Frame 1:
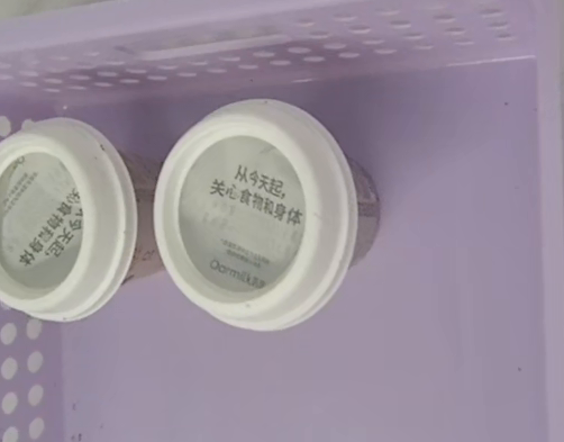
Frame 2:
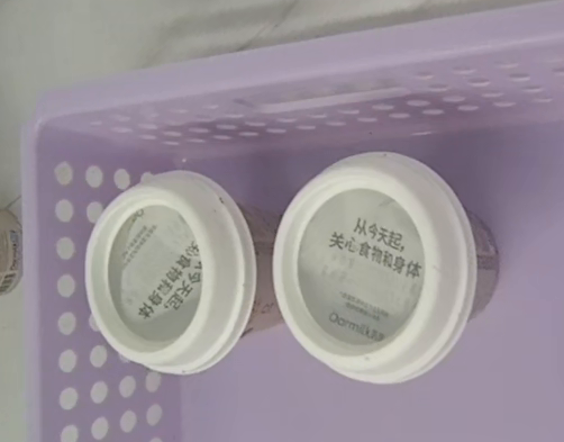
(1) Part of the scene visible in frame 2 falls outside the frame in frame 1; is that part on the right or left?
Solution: left
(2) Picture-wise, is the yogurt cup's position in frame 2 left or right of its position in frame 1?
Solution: right
